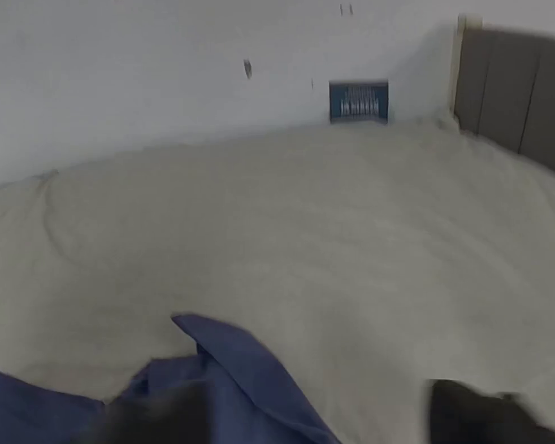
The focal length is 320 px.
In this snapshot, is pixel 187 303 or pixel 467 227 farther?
pixel 467 227

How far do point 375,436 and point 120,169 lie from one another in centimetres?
76.1

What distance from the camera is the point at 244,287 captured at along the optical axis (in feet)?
1.14

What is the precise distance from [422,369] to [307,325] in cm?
11.5

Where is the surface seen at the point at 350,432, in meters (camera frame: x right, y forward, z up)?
(0.051, 0.203, -0.159)

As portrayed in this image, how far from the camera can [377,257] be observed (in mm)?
359

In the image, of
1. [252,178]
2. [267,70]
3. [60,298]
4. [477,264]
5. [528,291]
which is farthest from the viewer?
[267,70]

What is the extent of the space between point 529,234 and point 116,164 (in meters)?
0.90

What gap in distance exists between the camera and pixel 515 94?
505 mm

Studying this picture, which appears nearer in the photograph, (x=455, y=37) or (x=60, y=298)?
(x=60, y=298)

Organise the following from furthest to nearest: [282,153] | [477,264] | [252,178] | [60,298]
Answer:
[282,153], [252,178], [60,298], [477,264]

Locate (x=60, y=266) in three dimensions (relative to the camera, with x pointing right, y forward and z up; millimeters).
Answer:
(-336, 421, -62)

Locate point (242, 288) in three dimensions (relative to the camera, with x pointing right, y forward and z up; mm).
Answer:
(-40, 347, -73)

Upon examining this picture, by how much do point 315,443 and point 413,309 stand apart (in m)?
0.16

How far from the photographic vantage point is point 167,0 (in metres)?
0.70

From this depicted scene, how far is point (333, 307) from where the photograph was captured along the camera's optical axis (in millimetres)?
308

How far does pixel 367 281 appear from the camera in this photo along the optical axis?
0.33m

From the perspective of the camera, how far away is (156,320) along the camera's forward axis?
321mm

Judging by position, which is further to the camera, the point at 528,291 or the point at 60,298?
the point at 60,298

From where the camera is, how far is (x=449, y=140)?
2.163 ft

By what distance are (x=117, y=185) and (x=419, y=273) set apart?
0.62m

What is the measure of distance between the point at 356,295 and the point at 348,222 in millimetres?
133

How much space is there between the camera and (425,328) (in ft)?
0.88
